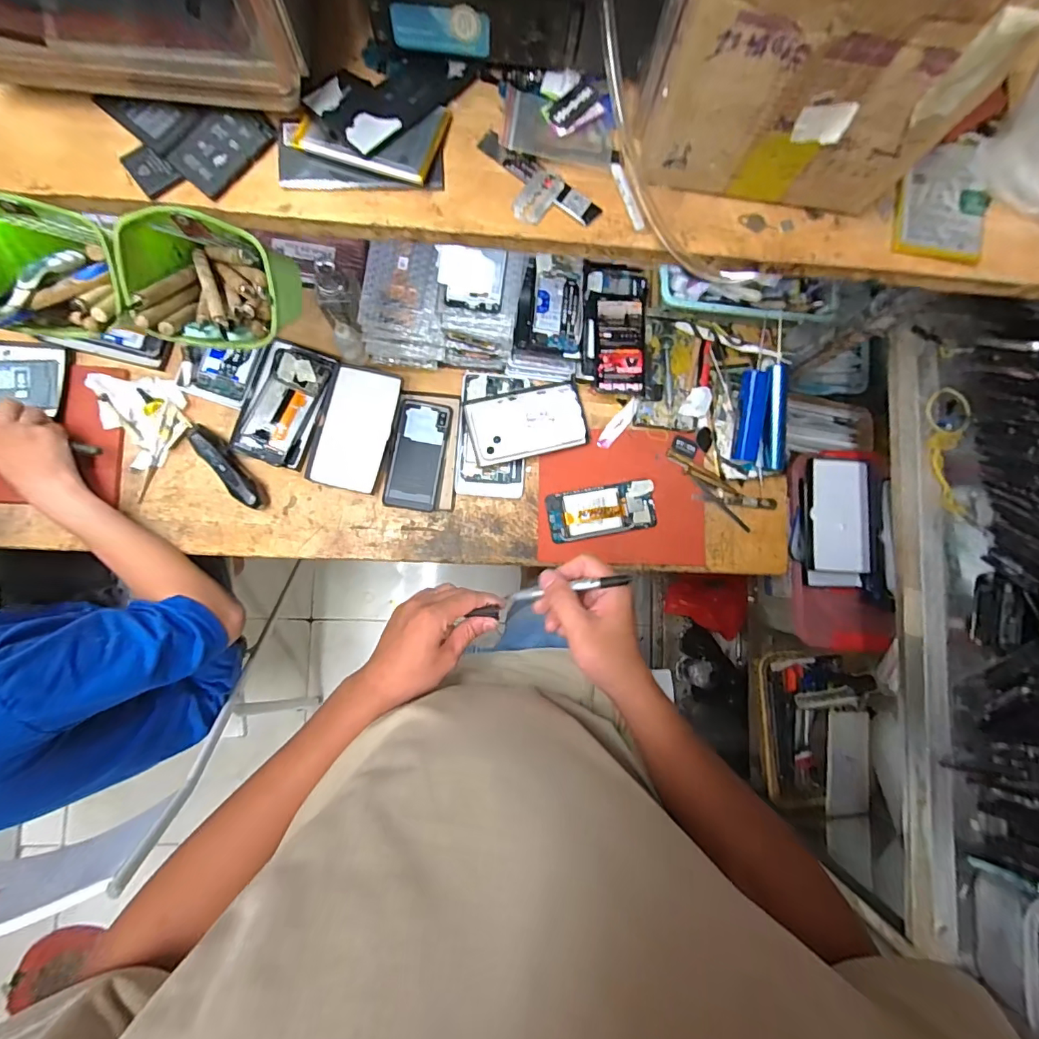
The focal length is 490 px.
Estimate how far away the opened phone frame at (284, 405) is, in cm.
69.9
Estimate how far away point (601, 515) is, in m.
0.723
